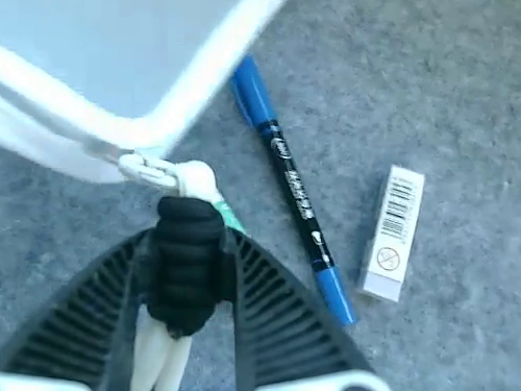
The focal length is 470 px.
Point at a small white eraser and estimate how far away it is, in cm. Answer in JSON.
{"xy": [392, 233], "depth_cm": 21.3}
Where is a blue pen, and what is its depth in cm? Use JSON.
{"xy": [291, 182], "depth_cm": 22.1}
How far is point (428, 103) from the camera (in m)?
0.240
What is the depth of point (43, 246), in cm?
22.3
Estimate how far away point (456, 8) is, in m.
0.255
